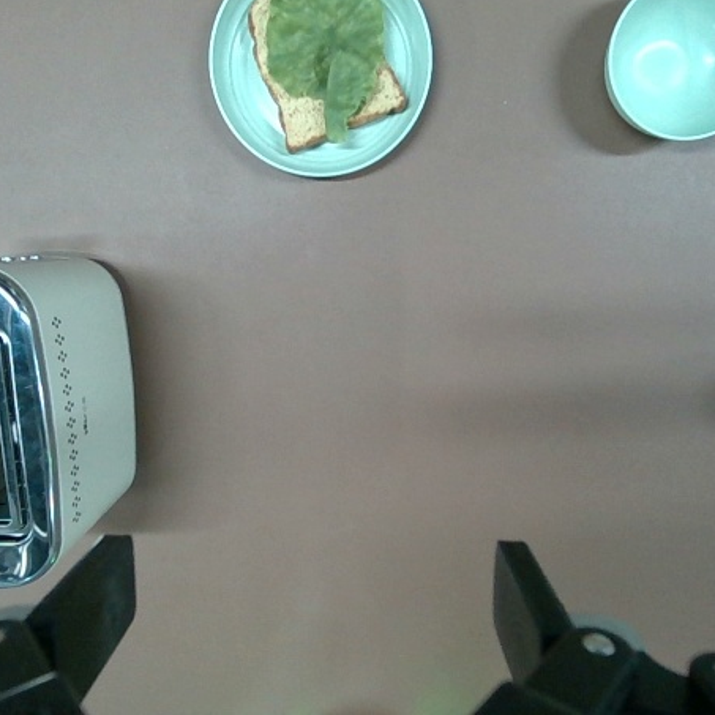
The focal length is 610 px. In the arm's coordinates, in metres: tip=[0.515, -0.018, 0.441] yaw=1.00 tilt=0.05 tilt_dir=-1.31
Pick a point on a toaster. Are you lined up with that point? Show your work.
Toaster: at (13, 340)
Where the gripper would land: (360, 347)
Error right in the picture ≈ -0.244 m
Error up in the picture ≈ 0.032 m
Picture right, in the arm's axes = (cos(yaw), sin(yaw)) = (cos(1.00), sin(1.00)) = (0.540, 0.841)
Picture up, in the arm's axes = (-sin(yaw), cos(yaw)) = (-0.841, 0.540)
Move = error right × picture right + error up × picture up = -0.244 × (0.540, 0.841) + 0.032 × (-0.841, 0.540) = (-0.159, -0.188) m
New position = tip + move = (0.515, -0.018) + (-0.159, -0.188) = (0.356, -0.206) m
Length of the move = √((-0.159)² + (-0.188)²) = 0.246 m
Lined up (within 0.02 m)? 0.246 ≥ 0.02, so no
